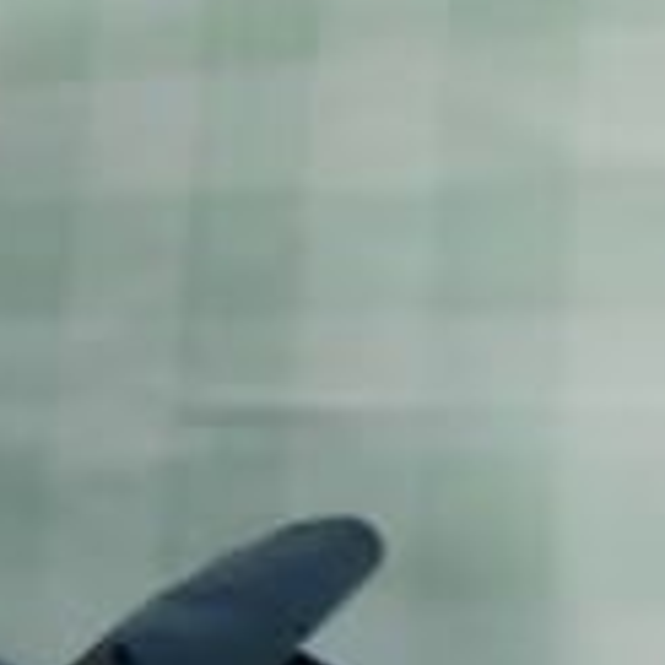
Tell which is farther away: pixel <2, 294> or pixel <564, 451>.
Pixel <2, 294>.
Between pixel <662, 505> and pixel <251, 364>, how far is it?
0.126 m.
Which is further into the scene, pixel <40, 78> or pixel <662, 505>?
Pixel <40, 78>.
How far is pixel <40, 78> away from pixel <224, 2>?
0.069 m.
